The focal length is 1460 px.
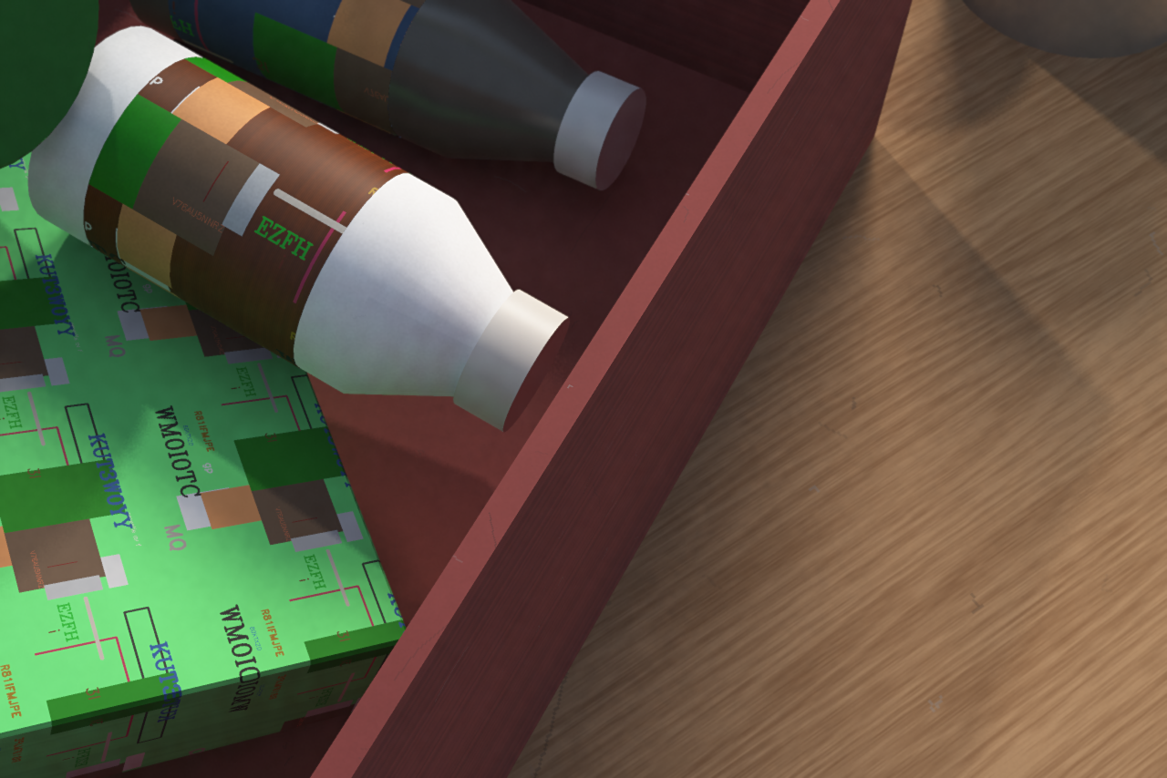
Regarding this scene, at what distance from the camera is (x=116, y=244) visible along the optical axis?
1.070 ft

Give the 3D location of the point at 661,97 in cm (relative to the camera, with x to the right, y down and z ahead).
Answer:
(2.4, -8.9, 44.4)

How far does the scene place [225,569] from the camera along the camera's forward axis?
1.029ft

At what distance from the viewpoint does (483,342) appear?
0.318 metres

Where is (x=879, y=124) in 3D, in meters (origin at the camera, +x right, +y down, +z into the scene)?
(0.090, -0.080, 0.443)

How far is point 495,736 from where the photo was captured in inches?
12.05

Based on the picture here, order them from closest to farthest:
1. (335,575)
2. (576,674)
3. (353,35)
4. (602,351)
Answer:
1. (602,351)
2. (335,575)
3. (576,674)
4. (353,35)

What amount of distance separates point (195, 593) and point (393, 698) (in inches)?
3.86

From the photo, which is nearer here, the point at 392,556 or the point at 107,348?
the point at 107,348

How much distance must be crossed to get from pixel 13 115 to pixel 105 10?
176mm

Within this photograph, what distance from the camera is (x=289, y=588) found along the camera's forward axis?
12.45 inches

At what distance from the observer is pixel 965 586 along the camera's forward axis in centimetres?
36.6

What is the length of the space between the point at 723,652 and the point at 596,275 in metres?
0.114

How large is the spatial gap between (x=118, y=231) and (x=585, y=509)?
12.3cm

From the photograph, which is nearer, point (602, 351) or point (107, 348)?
point (602, 351)

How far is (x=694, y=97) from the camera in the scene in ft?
1.456

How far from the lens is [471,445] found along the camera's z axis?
381mm

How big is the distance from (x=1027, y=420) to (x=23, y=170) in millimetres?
266

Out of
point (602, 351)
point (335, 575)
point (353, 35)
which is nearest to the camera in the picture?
point (602, 351)

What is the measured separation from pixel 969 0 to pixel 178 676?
0.324 m

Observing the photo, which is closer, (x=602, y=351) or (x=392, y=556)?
(x=602, y=351)

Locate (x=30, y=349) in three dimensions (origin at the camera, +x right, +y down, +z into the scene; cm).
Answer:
(-12.5, -0.9, 33.0)

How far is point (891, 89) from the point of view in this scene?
450 mm
